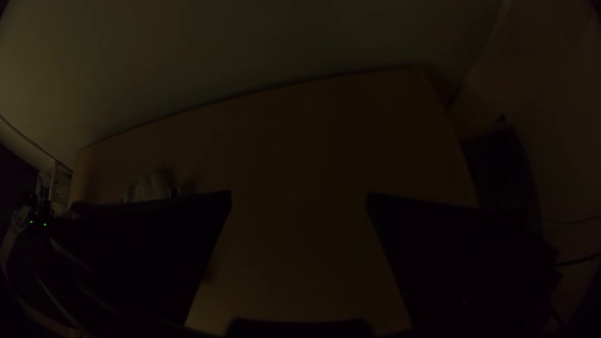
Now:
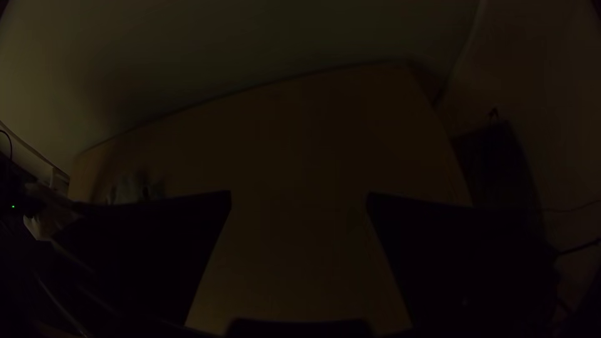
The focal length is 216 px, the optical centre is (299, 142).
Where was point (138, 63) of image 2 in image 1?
[144, 60]
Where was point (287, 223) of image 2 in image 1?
[301, 235]
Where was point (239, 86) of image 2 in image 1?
[251, 86]
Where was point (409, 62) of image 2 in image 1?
[425, 69]
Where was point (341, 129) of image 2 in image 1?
[358, 139]
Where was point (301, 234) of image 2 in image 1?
[315, 246]
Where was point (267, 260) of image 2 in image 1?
[280, 270]
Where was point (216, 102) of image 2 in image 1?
[227, 102]
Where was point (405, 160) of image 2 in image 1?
[421, 174]
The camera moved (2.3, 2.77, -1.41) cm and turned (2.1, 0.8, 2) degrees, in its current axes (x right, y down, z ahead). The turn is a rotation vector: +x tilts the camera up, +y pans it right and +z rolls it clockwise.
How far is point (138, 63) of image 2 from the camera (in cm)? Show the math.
Same point in image 1: (144, 60)
Lens distortion: too large to triangulate
Depth ≈ 34.7 cm
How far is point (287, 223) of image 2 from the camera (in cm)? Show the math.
Same point in image 1: (301, 235)
Lens distortion: too large to triangulate
Depth ≈ 32.1 cm
